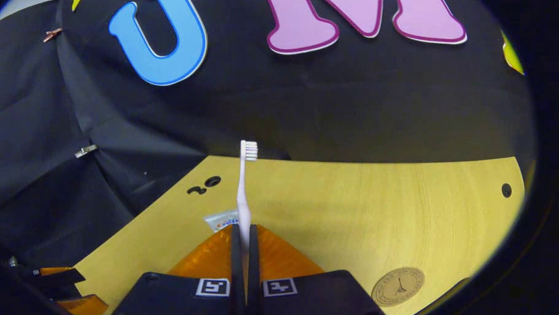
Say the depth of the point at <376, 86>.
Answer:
30.5 cm.
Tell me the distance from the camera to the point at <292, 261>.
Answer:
9.3 cm.
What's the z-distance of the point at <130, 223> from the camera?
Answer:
36.5 cm.
